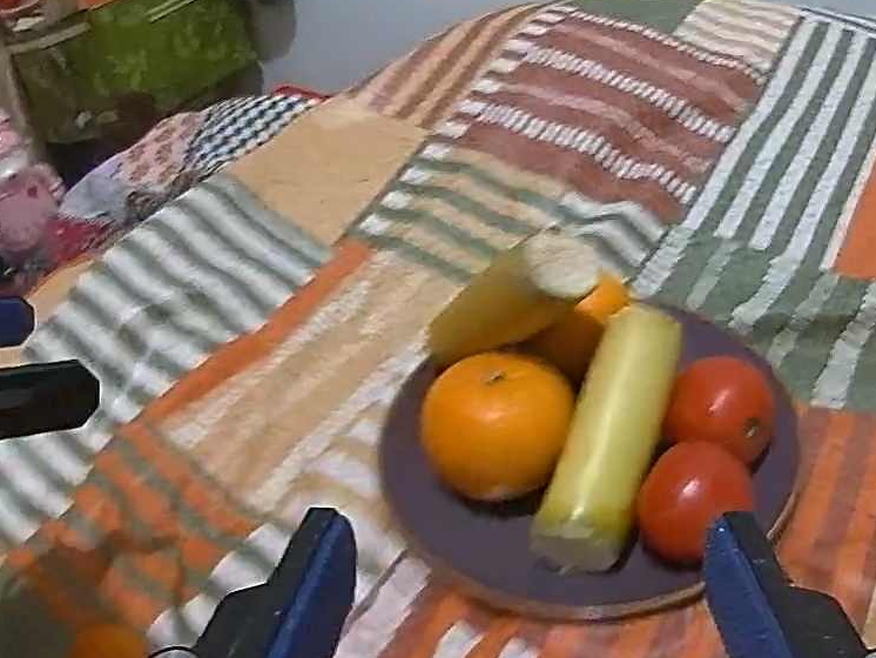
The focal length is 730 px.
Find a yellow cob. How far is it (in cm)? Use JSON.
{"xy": [612, 435], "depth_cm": 28.8}
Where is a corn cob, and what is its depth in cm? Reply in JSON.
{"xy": [498, 295], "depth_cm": 30.0}
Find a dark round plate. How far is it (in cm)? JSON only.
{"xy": [428, 524], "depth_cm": 30.3}
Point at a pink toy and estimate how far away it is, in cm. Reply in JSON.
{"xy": [12, 183], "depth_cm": 79.7}
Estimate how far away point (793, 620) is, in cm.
8.7
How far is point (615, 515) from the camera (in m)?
0.27
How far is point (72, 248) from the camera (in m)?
0.84
